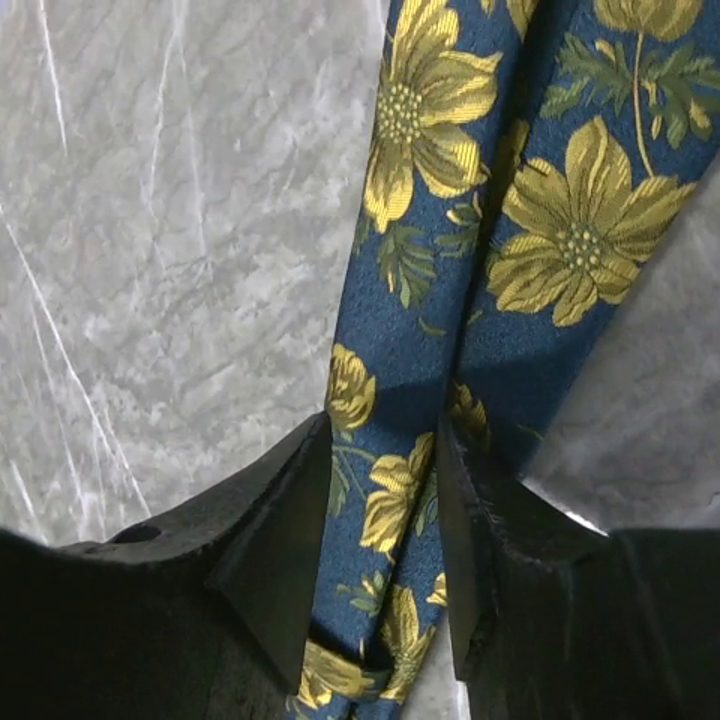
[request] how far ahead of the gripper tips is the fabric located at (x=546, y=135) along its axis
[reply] 26 mm
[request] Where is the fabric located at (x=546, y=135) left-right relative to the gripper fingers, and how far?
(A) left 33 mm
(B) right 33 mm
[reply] B
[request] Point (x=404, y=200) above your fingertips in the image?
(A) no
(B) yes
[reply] B
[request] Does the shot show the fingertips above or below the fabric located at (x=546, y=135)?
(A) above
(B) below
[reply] B
